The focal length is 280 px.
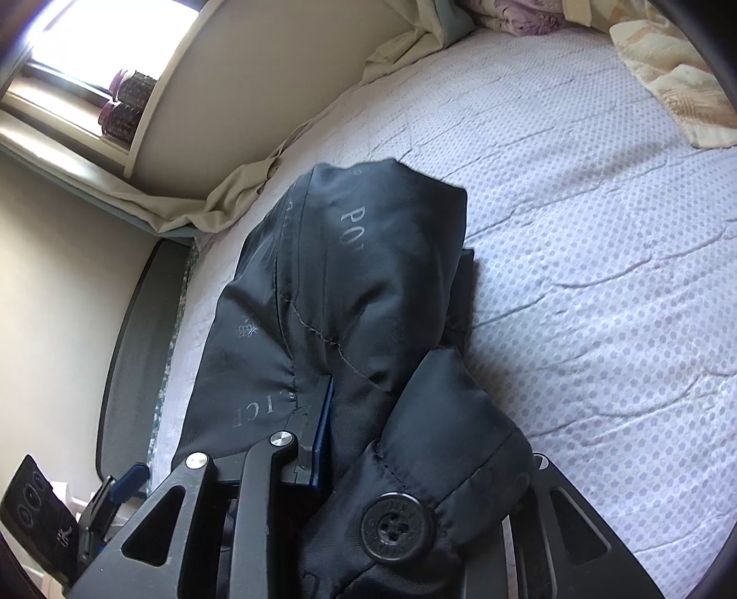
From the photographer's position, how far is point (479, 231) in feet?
0.619

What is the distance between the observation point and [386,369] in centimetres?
9.8

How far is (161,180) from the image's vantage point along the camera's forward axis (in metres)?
0.809

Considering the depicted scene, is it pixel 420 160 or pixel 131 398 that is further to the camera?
pixel 131 398

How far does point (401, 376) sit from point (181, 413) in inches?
28.41

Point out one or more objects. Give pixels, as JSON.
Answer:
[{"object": "large button", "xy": [396, 526]}]

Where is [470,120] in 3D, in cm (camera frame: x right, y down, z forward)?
(11.4, -20.9, 23.4)

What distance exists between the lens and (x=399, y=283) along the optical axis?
0.346 feet

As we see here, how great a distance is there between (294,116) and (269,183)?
246mm

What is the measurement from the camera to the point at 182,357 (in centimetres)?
75.8

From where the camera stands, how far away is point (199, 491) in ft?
0.168

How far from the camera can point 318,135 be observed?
589mm

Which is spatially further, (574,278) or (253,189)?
(253,189)

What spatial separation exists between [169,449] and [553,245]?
903 millimetres

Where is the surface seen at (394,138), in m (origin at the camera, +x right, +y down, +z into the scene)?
(0.041, -0.241, 0.332)

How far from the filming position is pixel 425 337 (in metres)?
0.104

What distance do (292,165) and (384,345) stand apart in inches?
26.62

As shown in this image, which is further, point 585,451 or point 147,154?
point 147,154
